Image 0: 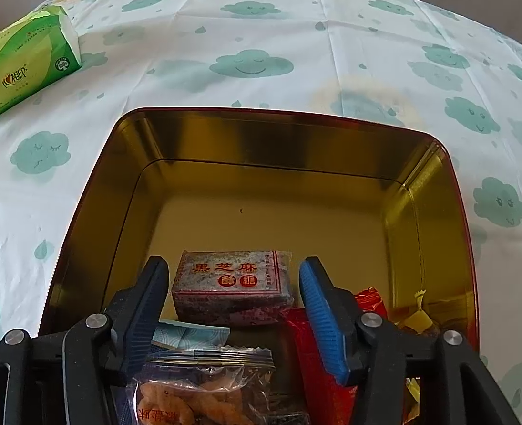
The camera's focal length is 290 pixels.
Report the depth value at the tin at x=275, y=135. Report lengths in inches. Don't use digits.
Six inches
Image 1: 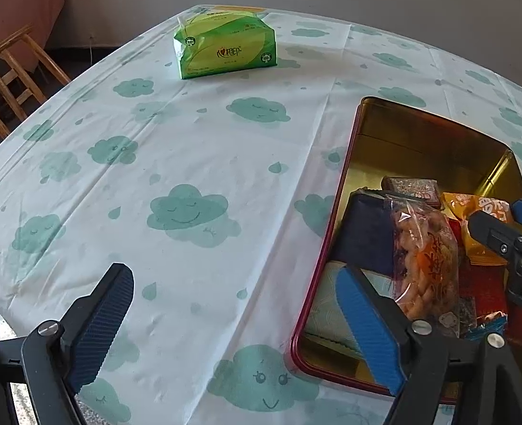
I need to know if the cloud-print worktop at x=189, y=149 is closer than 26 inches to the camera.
Yes
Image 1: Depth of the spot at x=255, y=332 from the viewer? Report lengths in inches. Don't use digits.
Seven inches
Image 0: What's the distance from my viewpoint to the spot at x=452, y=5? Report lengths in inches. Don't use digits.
Thirty inches
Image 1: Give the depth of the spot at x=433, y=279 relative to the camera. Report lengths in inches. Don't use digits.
Five inches
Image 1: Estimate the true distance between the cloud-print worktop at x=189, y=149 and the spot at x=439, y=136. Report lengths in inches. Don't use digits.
Ten inches
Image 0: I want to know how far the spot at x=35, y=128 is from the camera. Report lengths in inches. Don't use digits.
Eight inches
